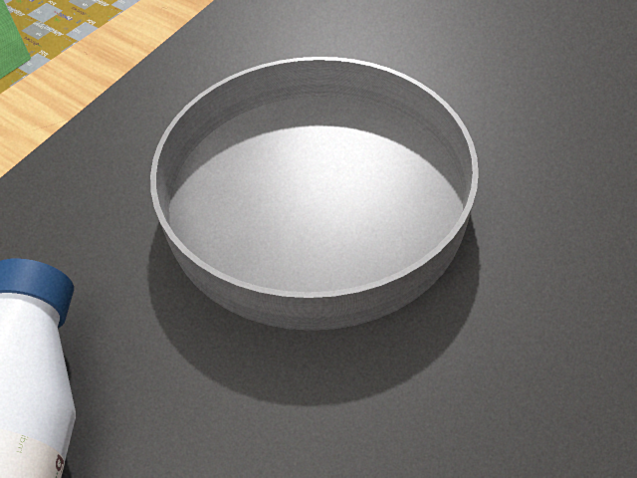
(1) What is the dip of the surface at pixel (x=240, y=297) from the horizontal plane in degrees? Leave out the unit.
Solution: 89
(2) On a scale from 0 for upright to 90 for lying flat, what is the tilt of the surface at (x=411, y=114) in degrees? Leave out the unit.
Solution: 4
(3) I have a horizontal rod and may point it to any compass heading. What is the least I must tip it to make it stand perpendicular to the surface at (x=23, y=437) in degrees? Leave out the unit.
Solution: 34
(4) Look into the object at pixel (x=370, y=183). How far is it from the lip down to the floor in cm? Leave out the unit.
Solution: 2.2
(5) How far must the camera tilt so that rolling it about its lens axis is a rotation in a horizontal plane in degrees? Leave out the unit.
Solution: 37
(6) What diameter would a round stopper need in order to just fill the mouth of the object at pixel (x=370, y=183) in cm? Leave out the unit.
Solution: 13.3
